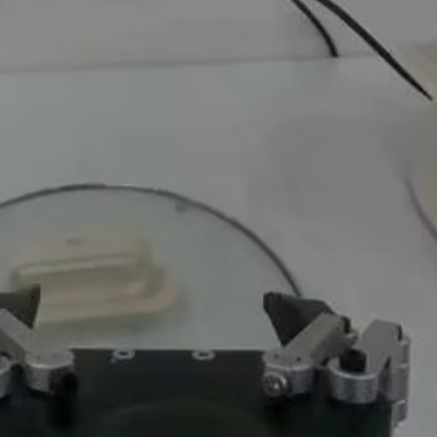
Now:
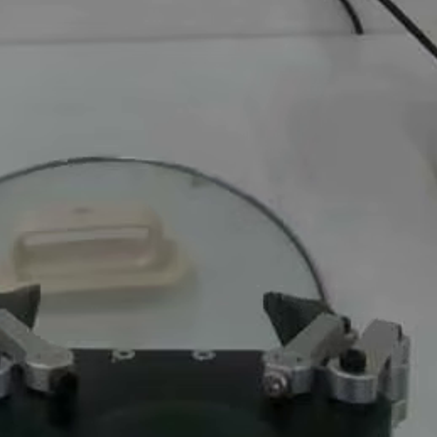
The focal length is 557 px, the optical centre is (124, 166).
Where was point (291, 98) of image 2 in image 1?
[271, 123]
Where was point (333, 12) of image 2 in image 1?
[308, 37]
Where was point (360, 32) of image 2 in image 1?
[335, 56]
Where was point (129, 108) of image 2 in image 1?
[114, 136]
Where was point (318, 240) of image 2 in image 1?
[300, 262]
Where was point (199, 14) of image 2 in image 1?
[181, 42]
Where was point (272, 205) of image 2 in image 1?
[256, 228]
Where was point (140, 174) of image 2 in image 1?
[128, 201]
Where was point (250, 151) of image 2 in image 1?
[233, 175]
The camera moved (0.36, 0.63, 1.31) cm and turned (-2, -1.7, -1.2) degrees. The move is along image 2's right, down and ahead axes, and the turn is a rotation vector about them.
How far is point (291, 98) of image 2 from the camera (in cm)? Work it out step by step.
Match in image 1: (271, 123)
Lens distortion: small
Without the rotation = (271, 123) rotated by (2, 1.7, 1.2) degrees = (290, 106)
Parallax in y = 106 − 98 = 8 px, too small to triangulate
Depth ≈ 53.0 cm
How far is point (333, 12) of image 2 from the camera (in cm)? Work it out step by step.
Match in image 1: (308, 37)
Lens distortion: small
Without the rotation = (308, 37) rotated by (2, 1.7, 1.2) degrees = (331, 19)
Parallax in y = 19 − 12 = 7 px, too small to triangulate
Depth ≈ 63.0 cm
